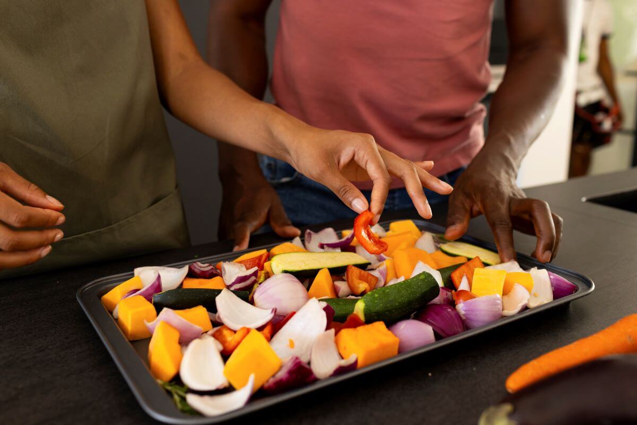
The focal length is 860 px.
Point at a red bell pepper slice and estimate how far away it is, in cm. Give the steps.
Position in the image: (368, 234)
Edge pixels: (359, 214), (378, 253)
Apparent span = √((378 - 359)² + (253 - 214)²) = 43 px
Real span ≈ 4.1 cm
Depth = focal length × real span / apparent span = 860 × 4.1 / 43 = 82.0 cm
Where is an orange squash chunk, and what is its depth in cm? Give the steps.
Position in the image: (164, 352)
Edge pixels: (164, 380), (165, 322)
Apparent span = √((165 - 164)² + (380 - 322)²) = 58 px
Real span ≈ 4.6 cm
Depth = focal length × real span / apparent span = 860 × 4.6 / 58 = 68.2 cm
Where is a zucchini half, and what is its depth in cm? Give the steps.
Position in the image: (316, 262)
Edge pixels: (270, 265), (368, 261)
Apparent span = √((368 - 270)² + (265 - 261)²) = 98 px
Real span ≈ 9.6 cm
Depth = focal length × real span / apparent span = 860 × 9.6 / 98 = 84.2 cm
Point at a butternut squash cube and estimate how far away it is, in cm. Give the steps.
Position in the image: (251, 361)
Edge pixels: (232, 385), (268, 342)
Apparent span = √((268 - 232)² + (385 - 342)²) = 56 px
Real span ≈ 4.2 cm
Depth = focal length × real span / apparent span = 860 × 4.2 / 56 = 64.5 cm
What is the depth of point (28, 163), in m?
0.943
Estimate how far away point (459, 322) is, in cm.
74.4
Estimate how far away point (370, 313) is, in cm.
72.2
